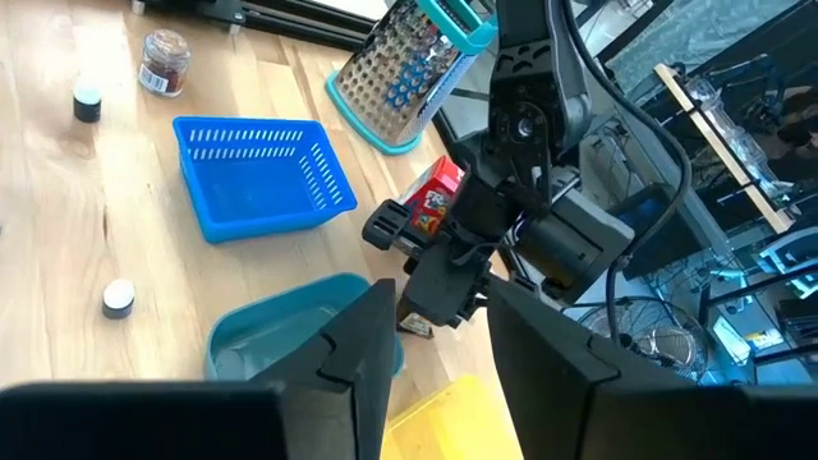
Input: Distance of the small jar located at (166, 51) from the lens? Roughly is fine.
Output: 39 cm
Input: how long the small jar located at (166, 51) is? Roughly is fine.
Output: 6 cm
